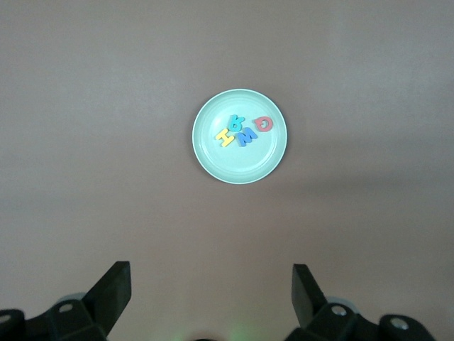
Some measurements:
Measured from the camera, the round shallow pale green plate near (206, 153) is 0.601 metres away.
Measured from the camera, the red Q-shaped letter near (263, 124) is 0.591 metres away.
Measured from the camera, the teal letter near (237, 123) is 0.588 metres away.
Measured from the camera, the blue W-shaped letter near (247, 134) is 0.595 metres away.
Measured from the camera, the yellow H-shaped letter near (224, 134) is 0.593 metres away.
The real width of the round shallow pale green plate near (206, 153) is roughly 0.199 metres.
